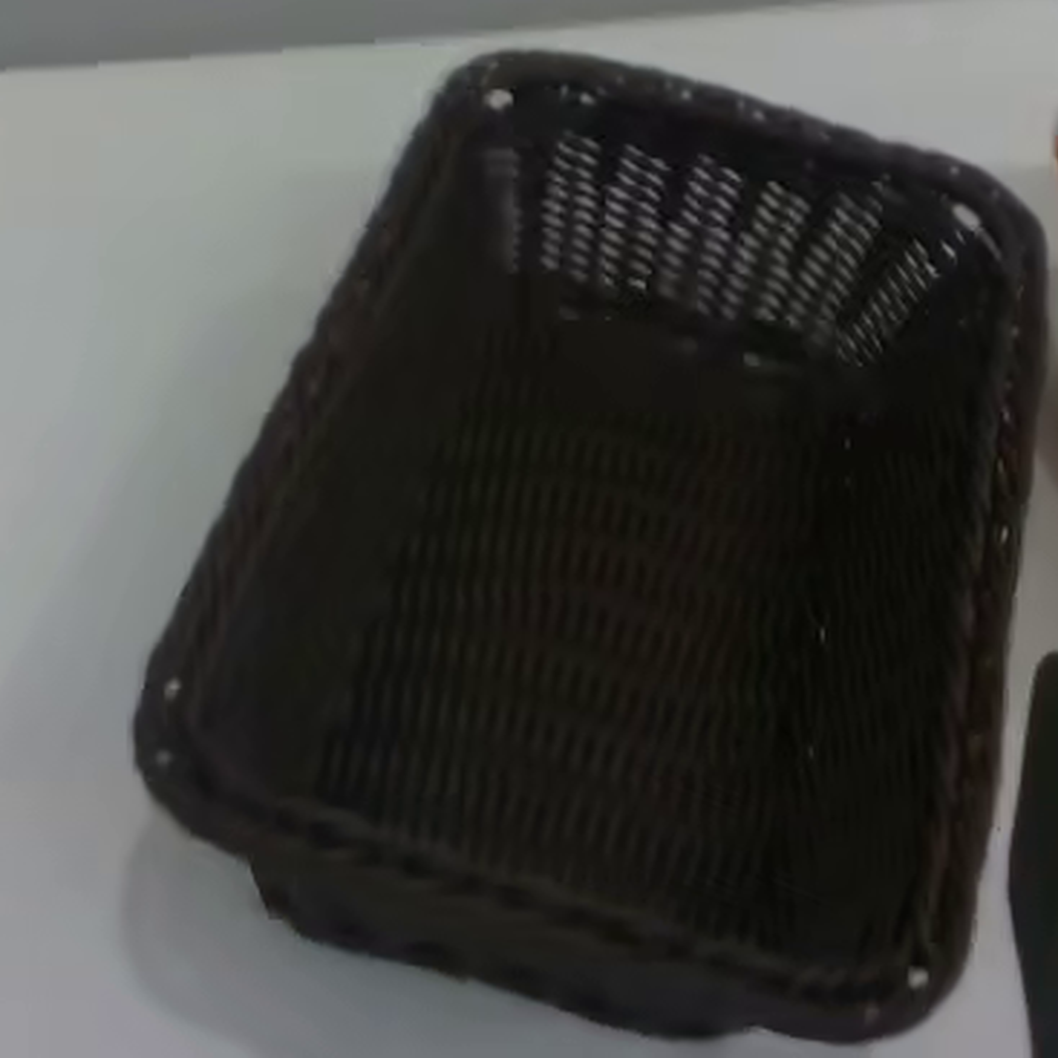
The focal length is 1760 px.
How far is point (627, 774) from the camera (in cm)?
52.2
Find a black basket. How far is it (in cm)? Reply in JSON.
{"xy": [612, 540], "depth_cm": 57.9}
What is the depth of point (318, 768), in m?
0.514
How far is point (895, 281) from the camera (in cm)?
60.4
